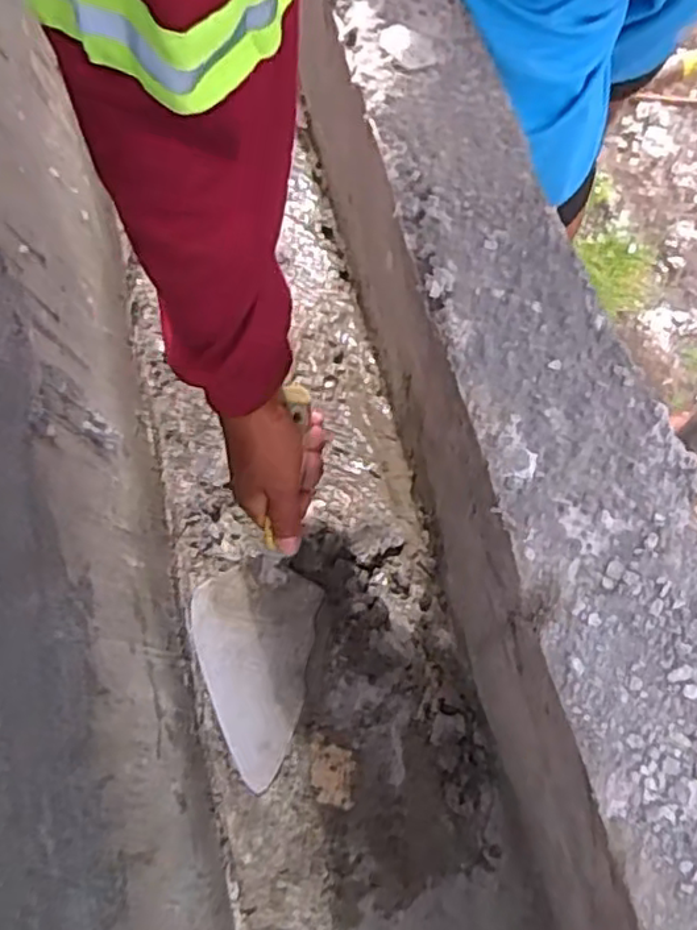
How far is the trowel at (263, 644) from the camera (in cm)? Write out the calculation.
Opposite edges: (269, 527), (253, 792)
Real size ~ 21.5 cm
Size in pixels = sqrt((269 - 253)**2 + (792 - 527)**2) = 265 px
Focal length ~ 760 px
Depth = focal length * real size / size in pixels = 760 * 21.5 / 265 = 61.7 cm
